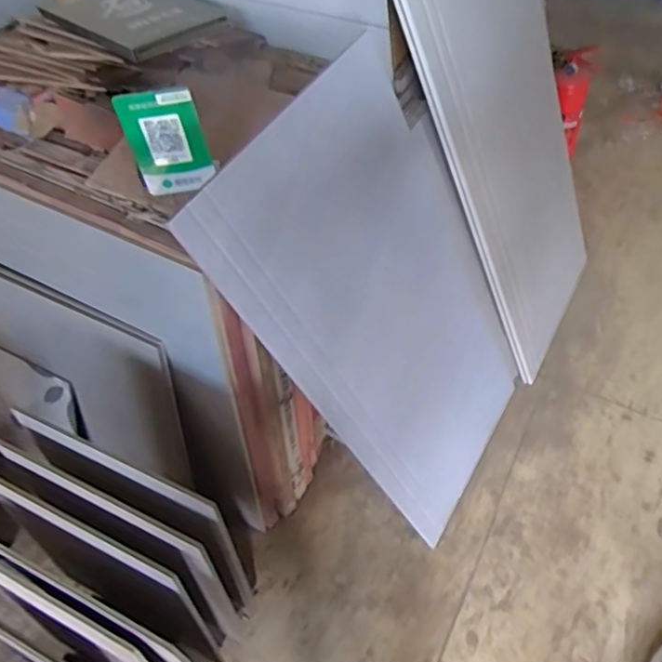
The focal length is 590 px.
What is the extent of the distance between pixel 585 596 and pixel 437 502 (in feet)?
1.285

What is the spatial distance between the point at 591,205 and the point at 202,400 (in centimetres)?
155.6

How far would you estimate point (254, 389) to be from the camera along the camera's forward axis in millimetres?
1195

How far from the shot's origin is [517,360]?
1.554 meters

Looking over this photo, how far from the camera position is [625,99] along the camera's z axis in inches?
86.03

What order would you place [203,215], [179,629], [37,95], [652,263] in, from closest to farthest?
1. [203,215]
2. [37,95]
3. [179,629]
4. [652,263]

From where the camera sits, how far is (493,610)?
1.334 m

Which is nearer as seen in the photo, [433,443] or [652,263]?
[433,443]

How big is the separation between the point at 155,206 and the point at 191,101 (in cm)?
20.5

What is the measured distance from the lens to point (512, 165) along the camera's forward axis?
124.3 cm

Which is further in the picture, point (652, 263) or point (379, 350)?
point (652, 263)

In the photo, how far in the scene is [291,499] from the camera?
61.28 inches

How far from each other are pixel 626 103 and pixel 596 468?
1527mm

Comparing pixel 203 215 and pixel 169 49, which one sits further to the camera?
pixel 169 49

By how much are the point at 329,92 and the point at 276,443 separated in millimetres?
778

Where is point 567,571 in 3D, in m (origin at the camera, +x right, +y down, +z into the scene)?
(0.551, 0.558, 1.339)

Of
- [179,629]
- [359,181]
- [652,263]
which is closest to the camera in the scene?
[359,181]

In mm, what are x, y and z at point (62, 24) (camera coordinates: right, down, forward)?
(-480, -557, 1125)

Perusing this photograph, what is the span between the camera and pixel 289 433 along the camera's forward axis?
1380mm

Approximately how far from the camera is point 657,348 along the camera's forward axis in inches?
62.29

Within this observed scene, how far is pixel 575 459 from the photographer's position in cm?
146.1

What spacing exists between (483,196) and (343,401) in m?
0.540

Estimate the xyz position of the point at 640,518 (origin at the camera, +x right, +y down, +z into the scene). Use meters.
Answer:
(0.764, 0.464, 1.395)
